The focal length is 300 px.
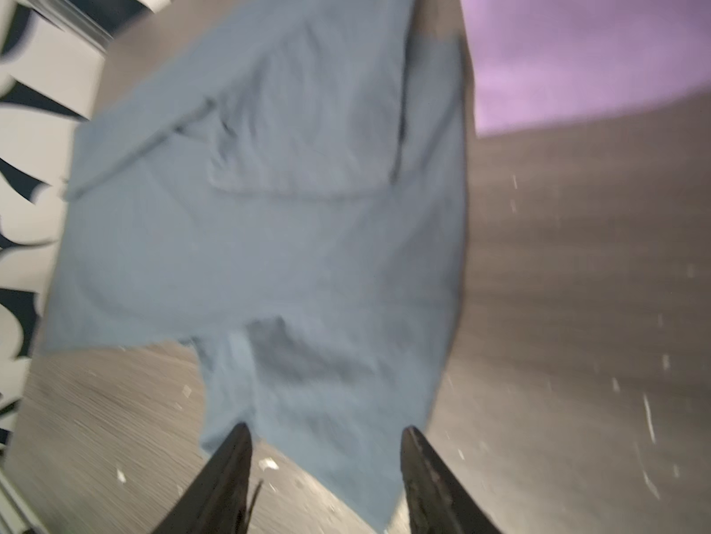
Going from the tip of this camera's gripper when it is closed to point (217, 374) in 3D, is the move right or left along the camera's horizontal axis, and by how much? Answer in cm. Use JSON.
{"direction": "left", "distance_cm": 11.7}

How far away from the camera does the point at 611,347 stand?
15.8 cm

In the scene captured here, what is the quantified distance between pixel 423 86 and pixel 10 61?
697 mm

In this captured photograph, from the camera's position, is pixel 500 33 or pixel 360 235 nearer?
pixel 500 33

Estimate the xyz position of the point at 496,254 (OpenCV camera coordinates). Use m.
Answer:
(0.082, -0.007, 0.187)

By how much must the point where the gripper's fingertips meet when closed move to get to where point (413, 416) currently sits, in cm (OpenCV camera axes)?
(4.5, 3.5, 9.4)

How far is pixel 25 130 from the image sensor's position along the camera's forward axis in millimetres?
470

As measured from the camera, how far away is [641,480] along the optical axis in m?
0.145

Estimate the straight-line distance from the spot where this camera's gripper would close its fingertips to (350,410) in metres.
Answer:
0.118

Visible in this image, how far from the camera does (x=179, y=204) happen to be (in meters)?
0.332

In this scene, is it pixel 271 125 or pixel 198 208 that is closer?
pixel 271 125

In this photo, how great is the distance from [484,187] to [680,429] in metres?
0.138

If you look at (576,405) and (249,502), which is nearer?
(576,405)

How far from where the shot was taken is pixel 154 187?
36.2 centimetres

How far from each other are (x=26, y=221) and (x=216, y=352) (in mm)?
523

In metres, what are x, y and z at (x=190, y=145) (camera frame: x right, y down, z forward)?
(-0.200, -0.137, 0.344)

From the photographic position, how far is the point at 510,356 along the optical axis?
0.570ft

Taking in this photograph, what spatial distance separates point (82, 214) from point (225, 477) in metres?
0.567

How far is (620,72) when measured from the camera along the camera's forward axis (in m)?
0.166

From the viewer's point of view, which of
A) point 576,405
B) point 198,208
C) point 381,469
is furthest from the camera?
point 198,208

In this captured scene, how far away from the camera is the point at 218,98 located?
337 millimetres

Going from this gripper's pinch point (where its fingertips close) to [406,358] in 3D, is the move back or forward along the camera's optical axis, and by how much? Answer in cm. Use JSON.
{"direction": "forward", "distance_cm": 10.3}

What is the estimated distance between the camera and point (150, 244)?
343 millimetres

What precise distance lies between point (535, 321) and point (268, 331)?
0.188m

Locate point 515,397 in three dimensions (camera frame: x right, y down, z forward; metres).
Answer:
(0.085, 0.066, 0.169)

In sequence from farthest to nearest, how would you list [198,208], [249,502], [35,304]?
[35,304], [198,208], [249,502]

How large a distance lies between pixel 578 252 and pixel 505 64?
0.355 feet
